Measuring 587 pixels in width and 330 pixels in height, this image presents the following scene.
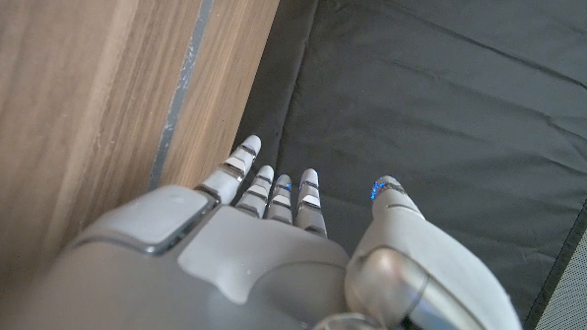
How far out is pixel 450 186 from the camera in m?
0.501

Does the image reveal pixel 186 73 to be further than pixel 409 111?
No

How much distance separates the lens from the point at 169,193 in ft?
0.242

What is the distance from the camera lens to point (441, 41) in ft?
1.522

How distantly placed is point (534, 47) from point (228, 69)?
2.101 ft

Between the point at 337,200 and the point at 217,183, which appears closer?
the point at 217,183

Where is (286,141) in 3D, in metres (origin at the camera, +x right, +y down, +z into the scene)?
(-0.016, -0.047, 0.477)

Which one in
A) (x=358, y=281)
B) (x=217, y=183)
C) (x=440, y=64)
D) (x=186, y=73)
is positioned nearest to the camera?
(x=358, y=281)

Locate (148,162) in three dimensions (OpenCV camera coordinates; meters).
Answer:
(-0.127, -0.002, 0.193)

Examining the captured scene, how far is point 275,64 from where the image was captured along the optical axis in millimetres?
458

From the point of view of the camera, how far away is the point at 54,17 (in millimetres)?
95

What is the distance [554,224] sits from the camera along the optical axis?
523mm

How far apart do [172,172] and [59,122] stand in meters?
0.137

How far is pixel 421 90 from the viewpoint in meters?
0.473

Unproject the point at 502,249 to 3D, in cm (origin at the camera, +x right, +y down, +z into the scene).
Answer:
(50.9, 19.1, 52.5)

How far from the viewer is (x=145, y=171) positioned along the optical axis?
0.193m

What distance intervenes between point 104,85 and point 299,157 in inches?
14.82

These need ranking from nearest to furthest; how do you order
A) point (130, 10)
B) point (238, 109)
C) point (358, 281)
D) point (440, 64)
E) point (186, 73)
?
1. point (358, 281)
2. point (130, 10)
3. point (186, 73)
4. point (238, 109)
5. point (440, 64)

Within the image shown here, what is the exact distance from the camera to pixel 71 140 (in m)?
0.119

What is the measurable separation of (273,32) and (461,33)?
1.299 ft

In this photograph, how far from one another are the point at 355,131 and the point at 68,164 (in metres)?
0.447

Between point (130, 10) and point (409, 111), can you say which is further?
point (409, 111)

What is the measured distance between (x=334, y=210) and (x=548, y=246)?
1.769 feet
